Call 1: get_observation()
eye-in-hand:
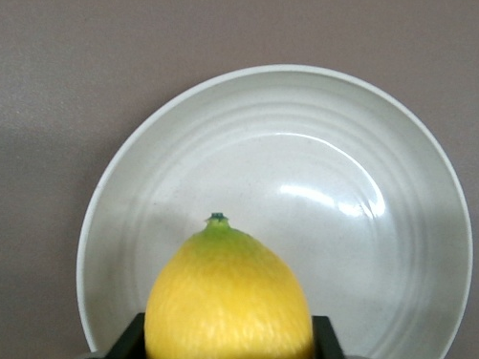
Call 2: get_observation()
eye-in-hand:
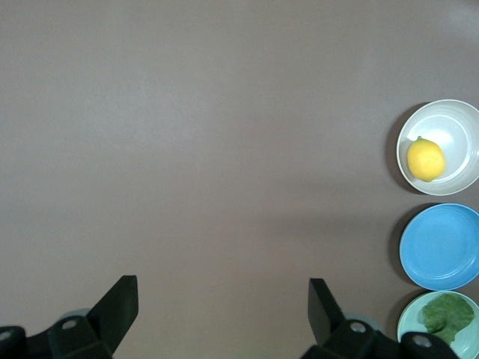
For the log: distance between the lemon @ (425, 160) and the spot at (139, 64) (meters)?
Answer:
about 0.601 m
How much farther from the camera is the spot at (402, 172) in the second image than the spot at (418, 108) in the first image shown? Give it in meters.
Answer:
0.393 m
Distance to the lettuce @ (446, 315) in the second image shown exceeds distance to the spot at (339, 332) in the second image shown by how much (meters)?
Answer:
about 0.549 m
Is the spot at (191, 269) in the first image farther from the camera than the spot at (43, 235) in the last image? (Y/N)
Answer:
N
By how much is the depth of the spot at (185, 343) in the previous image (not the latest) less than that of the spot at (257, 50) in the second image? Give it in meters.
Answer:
0.479 m
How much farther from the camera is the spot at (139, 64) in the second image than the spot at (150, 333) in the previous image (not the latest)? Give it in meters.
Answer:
0.466 m
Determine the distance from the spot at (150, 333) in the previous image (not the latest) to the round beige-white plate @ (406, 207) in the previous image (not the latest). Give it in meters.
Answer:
about 0.145 m
